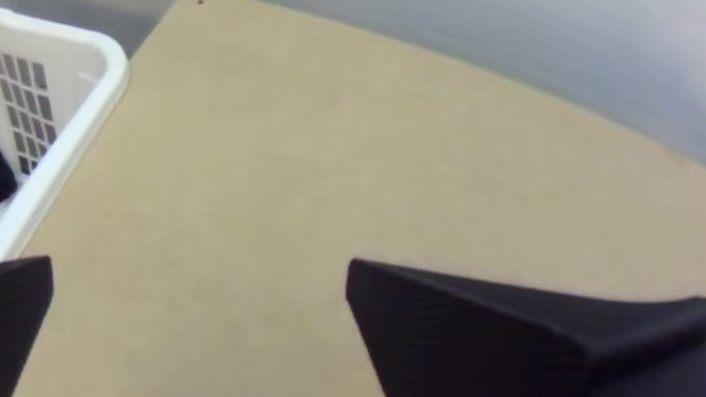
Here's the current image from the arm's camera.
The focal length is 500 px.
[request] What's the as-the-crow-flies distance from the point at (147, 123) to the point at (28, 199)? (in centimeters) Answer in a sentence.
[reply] Between the point at (147, 123) and the point at (28, 199), the distance is 11.4 cm.
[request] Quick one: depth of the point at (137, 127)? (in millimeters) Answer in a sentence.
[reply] The depth of the point at (137, 127) is 353 mm.
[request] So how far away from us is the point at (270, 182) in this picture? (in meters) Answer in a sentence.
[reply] The z-distance from the camera to the point at (270, 182) is 0.355 m.
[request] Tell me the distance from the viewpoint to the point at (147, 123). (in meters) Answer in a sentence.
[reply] In this image, the depth of the point at (147, 123) is roughly 0.358 m.
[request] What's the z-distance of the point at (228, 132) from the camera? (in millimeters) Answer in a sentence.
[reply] Relative to the camera, the point at (228, 132) sits at a depth of 372 mm.
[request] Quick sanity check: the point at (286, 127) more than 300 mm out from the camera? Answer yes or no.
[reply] Yes
